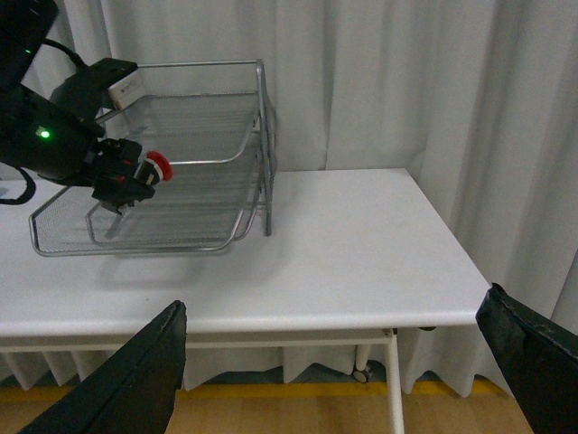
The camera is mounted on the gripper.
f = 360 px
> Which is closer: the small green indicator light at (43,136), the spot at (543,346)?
I'd say the spot at (543,346).
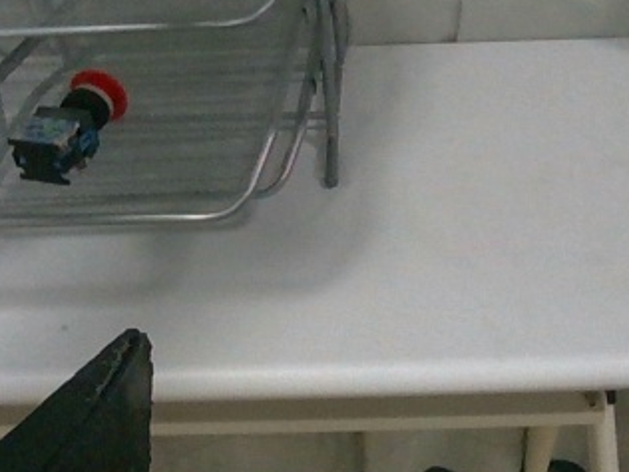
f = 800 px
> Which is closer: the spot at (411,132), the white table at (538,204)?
I'd say the white table at (538,204).
